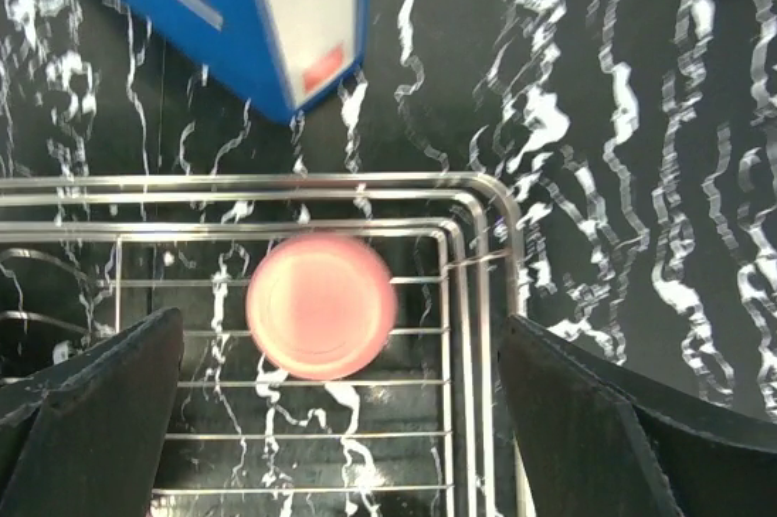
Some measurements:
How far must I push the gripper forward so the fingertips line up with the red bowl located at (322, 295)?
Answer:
The red bowl located at (322, 295): 1.8 inches.
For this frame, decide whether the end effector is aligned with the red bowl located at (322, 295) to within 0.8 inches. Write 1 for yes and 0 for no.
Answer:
0
